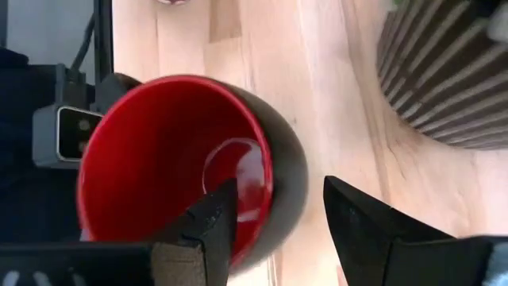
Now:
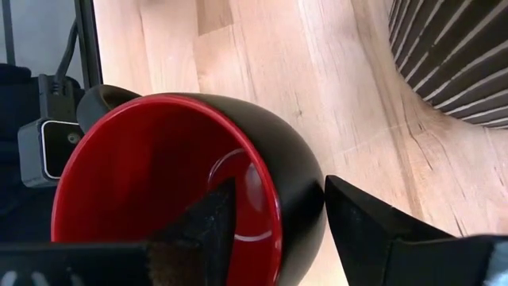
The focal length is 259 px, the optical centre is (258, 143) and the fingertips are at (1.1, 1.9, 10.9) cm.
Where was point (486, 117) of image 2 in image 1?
[452, 137]
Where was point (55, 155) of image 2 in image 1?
[67, 139]
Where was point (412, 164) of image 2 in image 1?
[388, 173]
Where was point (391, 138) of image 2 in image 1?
[372, 148]
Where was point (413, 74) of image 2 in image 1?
[395, 95]
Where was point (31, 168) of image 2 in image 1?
[43, 150]
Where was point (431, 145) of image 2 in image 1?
[405, 157]
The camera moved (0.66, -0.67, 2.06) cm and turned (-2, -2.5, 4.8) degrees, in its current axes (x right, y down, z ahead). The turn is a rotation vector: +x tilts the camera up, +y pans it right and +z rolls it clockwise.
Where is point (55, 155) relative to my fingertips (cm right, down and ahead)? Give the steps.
Match in image 1: (67, 139)
Lens distortion: small
Without the rotation = (67, 139) rotated by (2, 2.5, -4.8) degrees = (84, 145)
Parallax in x = 84 - 55 = 29 px
Pixels from centre = 84 - 258 = -174 px
Depth = (focal length * move right - pixels from centre * move ahead) / parallax = (259 * 0.66 - (-174) * 2.06) / 29 = (170.94 - (-358.44)) / 29 = 529.38 / 29 = 18.3 cm
Right of the camera ≈ -14.6 cm
Down from the camera ≈ 0.8 cm
Offset = (right, down, depth) - fingertips = (-14.6, 0.8, 18.3) - (1.1, 1.9, 10.9) = (-15.7, -1.1, 7.4) cm
Would closing now pinch that exact spot? no
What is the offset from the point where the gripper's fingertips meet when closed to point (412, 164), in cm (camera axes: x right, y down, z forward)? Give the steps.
Match in image 1: (388, 173)
Lens distortion: small, but the parallax is too slight for a reliable depth
Depth by eye ≈ 15.7 cm
Right of the camera = (x - centre x) * depth / focal length = (412 - 258) * 15.7 / 259 = 9.3 cm
Down from the camera = (y - centre y) * depth / focal length = (164 - 143) * 15.7 / 259 = 1.3 cm
Offset = (right, down, depth) - fingertips = (9.3, 1.3, 15.7) - (1.1, 1.9, 10.9) = (8.2, -0.6, 4.8) cm
Would closing now pinch that exact spot? no
